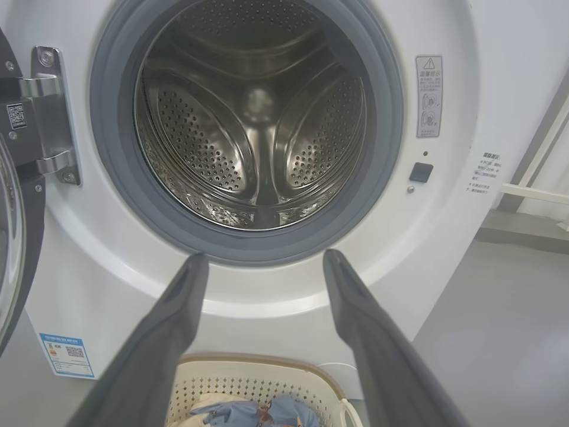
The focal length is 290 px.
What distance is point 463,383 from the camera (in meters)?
0.638

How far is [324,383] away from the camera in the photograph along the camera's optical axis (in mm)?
440

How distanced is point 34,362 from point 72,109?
49.1 centimetres

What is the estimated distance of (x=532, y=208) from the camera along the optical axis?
1.423 m

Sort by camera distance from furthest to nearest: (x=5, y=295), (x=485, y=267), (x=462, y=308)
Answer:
1. (x=485, y=267)
2. (x=462, y=308)
3. (x=5, y=295)

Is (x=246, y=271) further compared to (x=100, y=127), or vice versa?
(x=246, y=271)

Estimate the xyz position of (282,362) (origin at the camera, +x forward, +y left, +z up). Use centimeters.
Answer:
(45.7, 0.4, -24.0)

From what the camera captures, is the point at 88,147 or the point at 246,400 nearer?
the point at 88,147

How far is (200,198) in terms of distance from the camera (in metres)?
0.441

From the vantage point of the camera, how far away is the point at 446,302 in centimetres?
87.8

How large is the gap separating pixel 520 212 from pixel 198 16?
1.710 m

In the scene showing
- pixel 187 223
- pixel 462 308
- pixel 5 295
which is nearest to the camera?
pixel 5 295

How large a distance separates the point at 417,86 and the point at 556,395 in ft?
2.733

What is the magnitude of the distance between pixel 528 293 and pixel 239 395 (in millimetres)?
1078

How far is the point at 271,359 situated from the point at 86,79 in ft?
1.455

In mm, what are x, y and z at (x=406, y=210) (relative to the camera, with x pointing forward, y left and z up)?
(367, -151, 4)

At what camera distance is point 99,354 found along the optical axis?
1.480 feet

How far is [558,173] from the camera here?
1.310m

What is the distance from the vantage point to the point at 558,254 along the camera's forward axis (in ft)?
4.363

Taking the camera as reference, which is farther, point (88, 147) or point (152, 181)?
point (152, 181)

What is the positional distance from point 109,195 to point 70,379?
39.4cm

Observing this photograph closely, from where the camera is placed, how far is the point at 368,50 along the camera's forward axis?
28.2cm

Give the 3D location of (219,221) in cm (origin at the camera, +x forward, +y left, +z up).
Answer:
(42.2, 9.6, -1.2)
